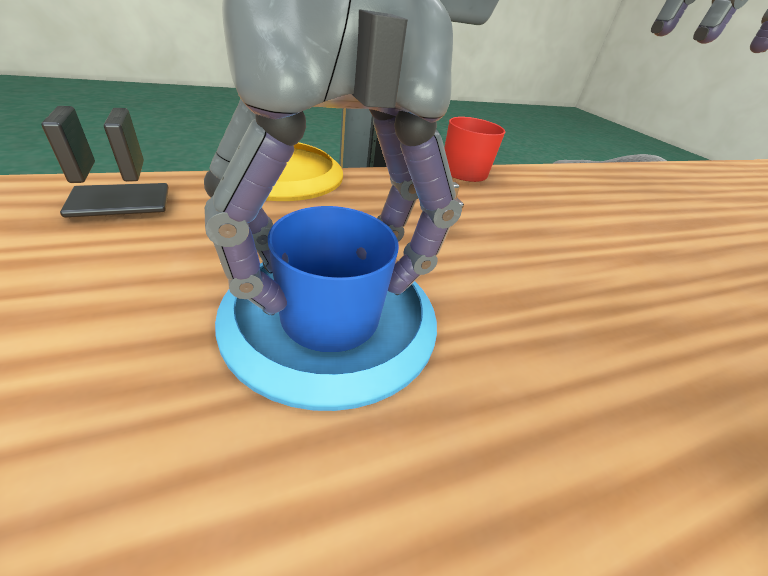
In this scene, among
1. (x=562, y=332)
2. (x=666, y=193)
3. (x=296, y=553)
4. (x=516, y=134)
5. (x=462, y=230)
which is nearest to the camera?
(x=296, y=553)

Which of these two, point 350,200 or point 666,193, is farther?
point 666,193

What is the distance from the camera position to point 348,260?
30.1cm

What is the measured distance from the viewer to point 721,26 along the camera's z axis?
0.310m

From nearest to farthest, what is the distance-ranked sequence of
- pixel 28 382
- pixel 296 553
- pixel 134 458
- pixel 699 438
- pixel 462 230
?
pixel 296 553
pixel 134 458
pixel 28 382
pixel 699 438
pixel 462 230

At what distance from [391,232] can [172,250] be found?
0.224m

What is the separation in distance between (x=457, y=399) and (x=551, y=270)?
22.4 cm

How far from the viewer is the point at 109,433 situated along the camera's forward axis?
20.5cm

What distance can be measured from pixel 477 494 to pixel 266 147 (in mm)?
219

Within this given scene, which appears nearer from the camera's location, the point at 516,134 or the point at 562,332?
the point at 562,332

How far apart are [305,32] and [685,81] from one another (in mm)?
5961

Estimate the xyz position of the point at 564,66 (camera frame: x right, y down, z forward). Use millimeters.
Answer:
(2586, -3174, 5066)

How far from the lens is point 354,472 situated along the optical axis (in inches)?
8.10

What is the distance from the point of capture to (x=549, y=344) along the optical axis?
0.308 metres

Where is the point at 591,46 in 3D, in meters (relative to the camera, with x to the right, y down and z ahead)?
(2.946, -3.428, 5.020)

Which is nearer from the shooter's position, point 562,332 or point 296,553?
point 296,553

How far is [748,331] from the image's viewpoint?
360mm

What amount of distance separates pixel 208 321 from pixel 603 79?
661.2cm

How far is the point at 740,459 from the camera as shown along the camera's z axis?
0.806 ft

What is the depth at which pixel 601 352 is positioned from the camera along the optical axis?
0.309 m

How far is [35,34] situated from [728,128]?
6.896 meters

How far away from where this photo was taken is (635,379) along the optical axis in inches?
11.42

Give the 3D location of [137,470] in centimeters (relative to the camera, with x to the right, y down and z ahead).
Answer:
(-13.4, 9.9, 19.2)
